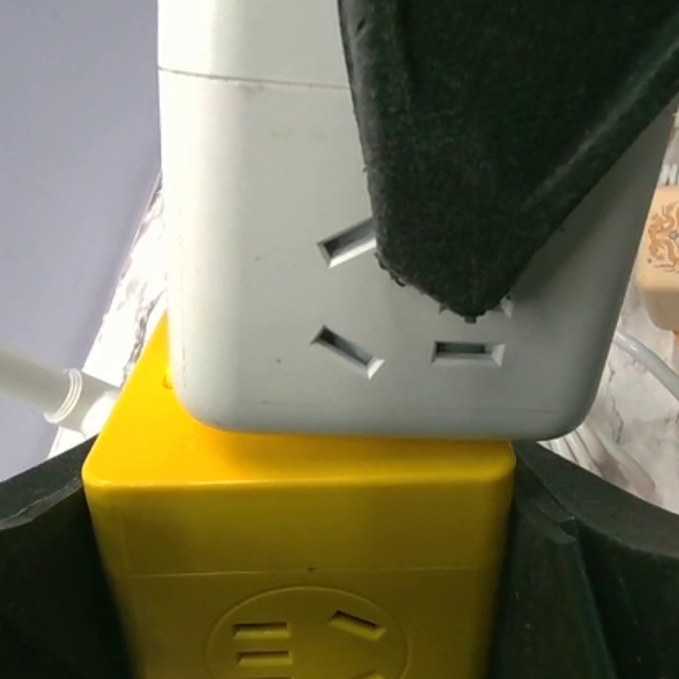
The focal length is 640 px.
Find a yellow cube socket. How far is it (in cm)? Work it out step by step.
Position in the image: (297, 575)
Opposite edges: (89, 510), (499, 567)
Size in the image = sqrt((499 - 89)^2 + (567 - 510)^2) = 414 px
Physical size: about 5.7 cm
Depth = focal length * physical size / size in the image = 640 * 5.7 / 414 = 8.8 cm
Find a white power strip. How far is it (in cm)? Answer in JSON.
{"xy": [297, 336], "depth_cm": 7.5}
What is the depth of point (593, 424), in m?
0.378
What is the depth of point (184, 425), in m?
0.093
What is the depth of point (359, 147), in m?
0.066
